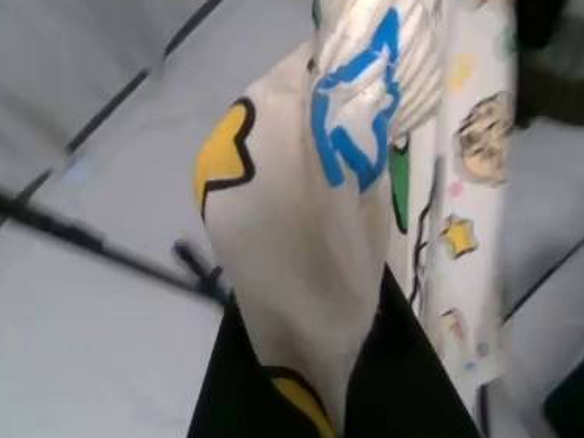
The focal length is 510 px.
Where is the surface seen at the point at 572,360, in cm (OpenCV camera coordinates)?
(37.5, 19.1, 70.7)

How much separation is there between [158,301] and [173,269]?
8.1 centimetres

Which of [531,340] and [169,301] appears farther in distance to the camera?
[169,301]

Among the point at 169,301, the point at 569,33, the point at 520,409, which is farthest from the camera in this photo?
the point at 169,301

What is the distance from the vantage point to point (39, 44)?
1.197 metres

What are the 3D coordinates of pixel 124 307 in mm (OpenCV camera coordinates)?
(-408, 215, 1207)

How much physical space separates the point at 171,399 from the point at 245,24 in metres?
0.988

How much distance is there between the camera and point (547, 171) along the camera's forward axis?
3.375 feet

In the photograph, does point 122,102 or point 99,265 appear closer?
point 99,265

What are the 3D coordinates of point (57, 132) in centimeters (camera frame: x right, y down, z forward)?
(-65.1, -24.0, 135.5)

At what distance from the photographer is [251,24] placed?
4.528 feet

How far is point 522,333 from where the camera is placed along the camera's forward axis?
740 millimetres

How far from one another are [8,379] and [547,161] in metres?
1.342

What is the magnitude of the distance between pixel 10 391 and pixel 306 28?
1.196 metres

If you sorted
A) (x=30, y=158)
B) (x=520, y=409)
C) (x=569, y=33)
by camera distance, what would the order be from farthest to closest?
(x=30, y=158) > (x=569, y=33) > (x=520, y=409)

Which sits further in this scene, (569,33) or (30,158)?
(30,158)

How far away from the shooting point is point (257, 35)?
135.9cm

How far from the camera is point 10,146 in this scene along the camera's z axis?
126.0 centimetres

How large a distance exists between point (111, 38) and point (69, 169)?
15.28 inches

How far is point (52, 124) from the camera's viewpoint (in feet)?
4.406

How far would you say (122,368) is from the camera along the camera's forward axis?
1.156m

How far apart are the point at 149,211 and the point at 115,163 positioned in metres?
0.198

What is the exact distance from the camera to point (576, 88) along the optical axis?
2.994 feet
